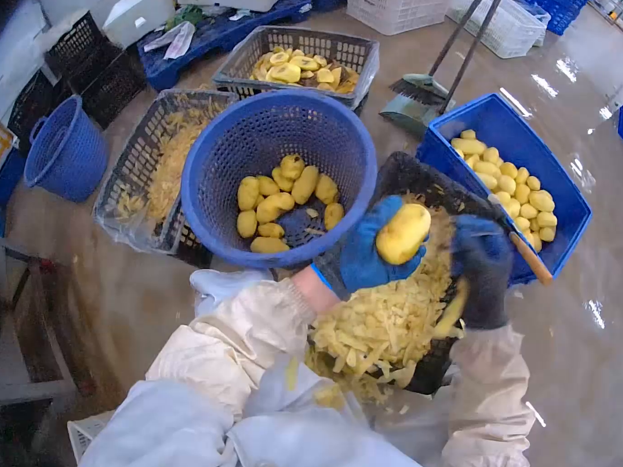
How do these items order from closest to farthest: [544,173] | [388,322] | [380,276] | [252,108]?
[380,276] → [388,322] → [252,108] → [544,173]

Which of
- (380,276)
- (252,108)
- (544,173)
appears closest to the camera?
(380,276)

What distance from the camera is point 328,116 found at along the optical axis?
0.675m

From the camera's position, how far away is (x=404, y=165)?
69.1 centimetres

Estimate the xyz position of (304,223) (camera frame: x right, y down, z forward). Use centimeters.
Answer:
(-2.5, -3.3, 93.7)

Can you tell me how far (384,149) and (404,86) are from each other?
29.0 centimetres

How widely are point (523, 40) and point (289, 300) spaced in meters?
1.998

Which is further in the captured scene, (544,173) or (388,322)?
(544,173)

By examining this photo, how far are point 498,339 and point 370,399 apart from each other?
0.609 metres

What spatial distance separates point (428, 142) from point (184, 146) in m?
0.857

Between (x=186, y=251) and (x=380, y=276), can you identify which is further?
(x=186, y=251)

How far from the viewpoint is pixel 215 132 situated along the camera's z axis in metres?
0.654

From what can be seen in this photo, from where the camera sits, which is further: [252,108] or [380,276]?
[252,108]

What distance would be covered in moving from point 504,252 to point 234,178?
764 millimetres

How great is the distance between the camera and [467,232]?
0.309m

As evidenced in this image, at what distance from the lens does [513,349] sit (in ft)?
0.873

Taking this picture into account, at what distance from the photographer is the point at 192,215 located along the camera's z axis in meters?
0.575

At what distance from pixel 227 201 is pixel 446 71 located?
1560 mm

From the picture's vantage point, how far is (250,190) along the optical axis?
2.921ft

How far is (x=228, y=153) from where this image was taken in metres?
0.758

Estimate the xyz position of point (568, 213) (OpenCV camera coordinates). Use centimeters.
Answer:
(92.8, -9.6, 70.3)

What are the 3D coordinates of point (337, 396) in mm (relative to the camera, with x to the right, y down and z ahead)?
(41, 343, 516)

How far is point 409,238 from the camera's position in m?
0.354
